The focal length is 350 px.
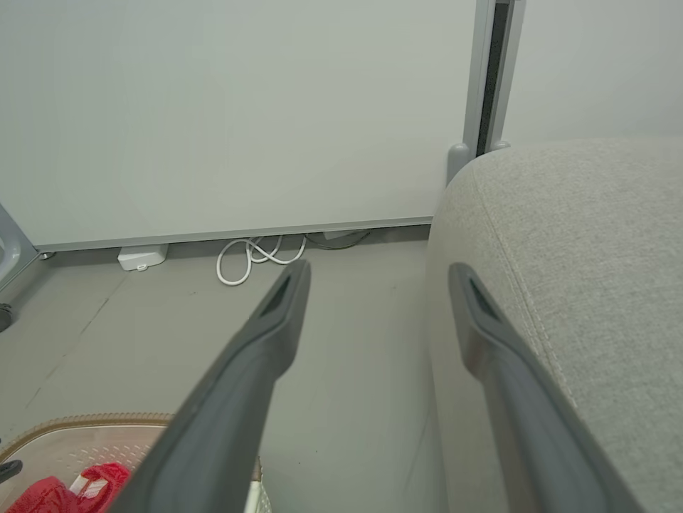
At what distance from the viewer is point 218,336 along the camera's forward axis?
657 millimetres

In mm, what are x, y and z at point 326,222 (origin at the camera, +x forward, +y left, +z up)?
(760, 32, 73)

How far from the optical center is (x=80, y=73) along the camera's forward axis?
1.929 ft

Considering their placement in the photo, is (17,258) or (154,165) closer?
(154,165)

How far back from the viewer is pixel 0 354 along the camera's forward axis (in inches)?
27.17

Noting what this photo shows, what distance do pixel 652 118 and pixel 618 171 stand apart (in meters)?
0.493

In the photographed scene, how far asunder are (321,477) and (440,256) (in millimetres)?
329

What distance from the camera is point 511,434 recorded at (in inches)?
2.31

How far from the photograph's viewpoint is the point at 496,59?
54.4cm

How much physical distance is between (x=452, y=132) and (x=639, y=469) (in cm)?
59.3

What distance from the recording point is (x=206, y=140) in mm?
653

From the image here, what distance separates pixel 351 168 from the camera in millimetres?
675

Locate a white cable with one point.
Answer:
(250, 261)

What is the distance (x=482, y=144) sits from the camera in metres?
0.646

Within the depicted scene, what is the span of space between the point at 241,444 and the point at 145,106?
27.39 inches

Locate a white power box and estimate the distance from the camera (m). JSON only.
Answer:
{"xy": [141, 257], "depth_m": 0.835}

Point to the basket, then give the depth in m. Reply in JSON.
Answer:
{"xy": [87, 421], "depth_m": 0.386}

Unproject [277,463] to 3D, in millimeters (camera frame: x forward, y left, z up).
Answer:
(477, 85, -278)

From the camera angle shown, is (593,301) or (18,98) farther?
(18,98)

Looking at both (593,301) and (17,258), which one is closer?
(593,301)
